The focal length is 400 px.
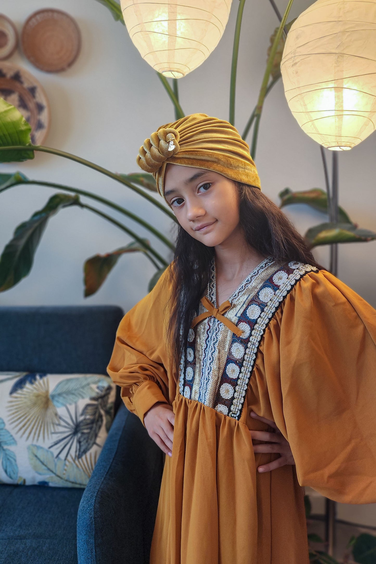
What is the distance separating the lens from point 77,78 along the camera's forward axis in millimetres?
1579

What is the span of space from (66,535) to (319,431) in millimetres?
781

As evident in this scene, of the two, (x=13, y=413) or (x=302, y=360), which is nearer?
(x=302, y=360)

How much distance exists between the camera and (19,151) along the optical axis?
42.1 inches

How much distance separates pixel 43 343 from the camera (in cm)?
149

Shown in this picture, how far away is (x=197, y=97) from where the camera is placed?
1554 millimetres

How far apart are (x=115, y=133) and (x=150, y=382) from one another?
106cm

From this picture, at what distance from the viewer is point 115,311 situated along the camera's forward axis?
153 cm

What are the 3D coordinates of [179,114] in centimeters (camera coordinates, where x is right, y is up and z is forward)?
(-2, 52, 124)

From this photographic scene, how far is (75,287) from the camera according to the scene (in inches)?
67.3

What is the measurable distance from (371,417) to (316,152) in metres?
1.12

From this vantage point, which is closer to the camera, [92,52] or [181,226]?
[181,226]

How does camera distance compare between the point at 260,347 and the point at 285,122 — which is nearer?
the point at 260,347

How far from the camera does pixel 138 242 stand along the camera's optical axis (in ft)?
4.63

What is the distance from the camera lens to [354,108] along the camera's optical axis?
29.0 inches

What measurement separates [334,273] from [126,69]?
3.64 feet

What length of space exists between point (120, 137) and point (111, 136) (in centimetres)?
4

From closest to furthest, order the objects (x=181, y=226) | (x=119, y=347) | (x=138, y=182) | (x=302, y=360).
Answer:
(x=302, y=360) < (x=181, y=226) < (x=119, y=347) < (x=138, y=182)

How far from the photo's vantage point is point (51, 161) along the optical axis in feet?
5.34

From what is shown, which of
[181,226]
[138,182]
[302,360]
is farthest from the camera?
[138,182]

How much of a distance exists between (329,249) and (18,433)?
1.29 metres

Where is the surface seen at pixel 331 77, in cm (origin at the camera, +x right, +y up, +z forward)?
(25, 36, 70)

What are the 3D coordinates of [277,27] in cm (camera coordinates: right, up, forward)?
(33, 93, 147)
